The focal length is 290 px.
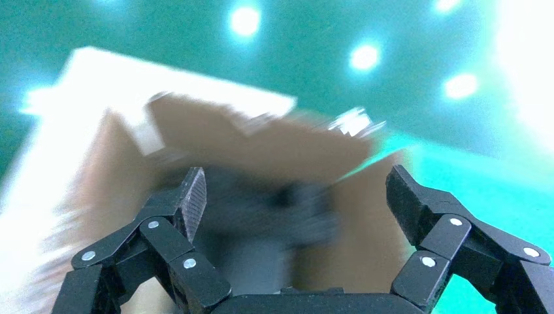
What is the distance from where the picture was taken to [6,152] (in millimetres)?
362

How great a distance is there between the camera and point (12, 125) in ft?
1.216

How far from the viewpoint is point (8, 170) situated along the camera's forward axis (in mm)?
358

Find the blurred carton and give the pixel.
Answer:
(260, 140)
